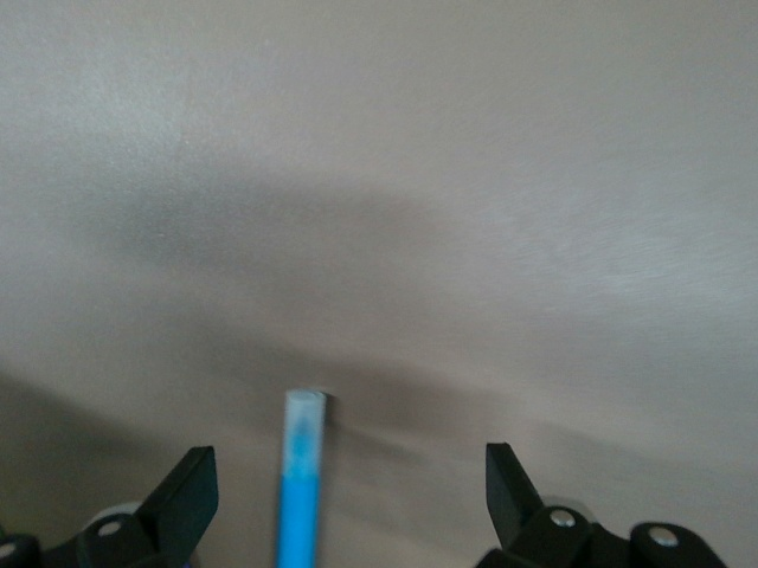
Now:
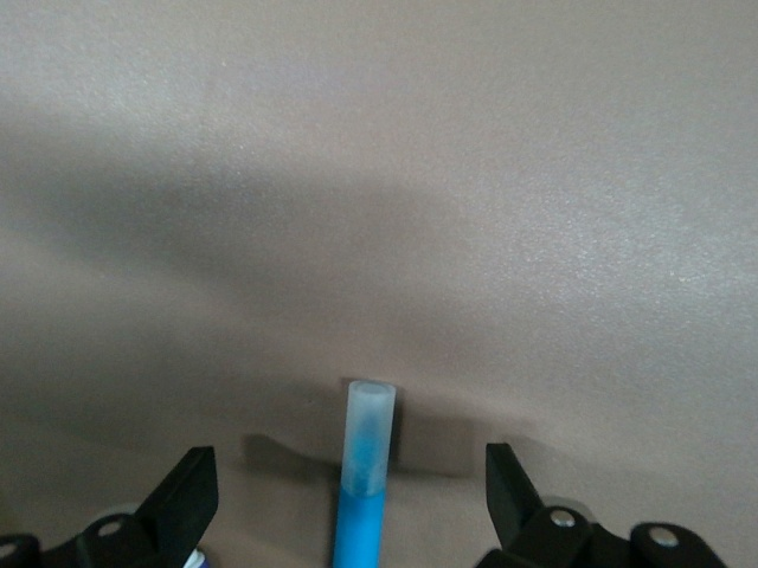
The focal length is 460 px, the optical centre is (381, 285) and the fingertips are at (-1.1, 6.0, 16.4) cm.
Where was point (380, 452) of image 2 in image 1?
[312, 447]
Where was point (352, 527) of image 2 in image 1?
[289, 513]
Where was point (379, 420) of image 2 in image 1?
[311, 421]
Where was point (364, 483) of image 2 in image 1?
[298, 472]
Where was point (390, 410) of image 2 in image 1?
[320, 412]
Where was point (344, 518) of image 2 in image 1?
[284, 504]
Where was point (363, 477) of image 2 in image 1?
[297, 467]
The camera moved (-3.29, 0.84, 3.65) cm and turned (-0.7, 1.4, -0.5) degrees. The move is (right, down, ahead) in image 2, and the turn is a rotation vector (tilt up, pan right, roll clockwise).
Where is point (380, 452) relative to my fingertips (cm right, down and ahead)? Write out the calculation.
In image 1: (312, 447)
Lens distortion: small
Without the rotation = (312, 447) rotated by (0.7, -1.4, 0.5) degrees = (299, 441)
Parallax in x = 299 - 380 = -81 px
Pixels from centre = 299 - 381 = -82 px
Depth = (focal length * move right - pixels from centre * move ahead) / parallax = (460 * (-3.29) - (-82) * 3.65) / (-81) = (-1513.4 - (-299.3)) / (-81) = -1214.1 / (-81) = 15.0 cm
Right of the camera = (x - centre x) * depth / focal length = (380 - 381) * 15.0 / 460 = 0.0 cm
Down from the camera = (y - centre y) * depth / focal length = (452 - 285) * 15.0 / 460 = 5.4 cm
Offset = (right, down, depth) - fingertips = (0.0, 5.4, 15.0) - (-1.1, 6.0, 16.4) = (1.1, -0.6, -1.4) cm
Would closing now pinch that exact spot? yes
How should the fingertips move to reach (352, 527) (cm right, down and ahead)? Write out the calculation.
In image 1: (289, 513)
Lens distortion: small
Without the rotation = (289, 513) rotated by (0.7, -1.4, 0.5) degrees = (276, 506)
Parallax in x = 276 - 352 = -76 px
Pixels from centre = 276 - 381 = -105 px
Depth = (focal length * move right - pixels from centre * move ahead) / parallax = (460 * (-3.29) - (-105) * 3.65) / (-76) = (-1513.4 - (-383.25)) / (-76) = -1130.15 / (-76) = 14.9 cm
Right of the camera = (x - centre x) * depth / focal length = (352 - 381) * 14.9 / 460 = -0.9 cm
Down from the camera = (y - centre y) * depth / focal length = (527 - 285) * 14.9 / 460 = 7.8 cm
Offset = (right, down, depth) - fingertips = (-0.9, 7.8, 14.9) - (-1.1, 6.0, 16.4) = (0.2, 1.8, -1.5) cm
Would closing now pinch that exact spot? maybe
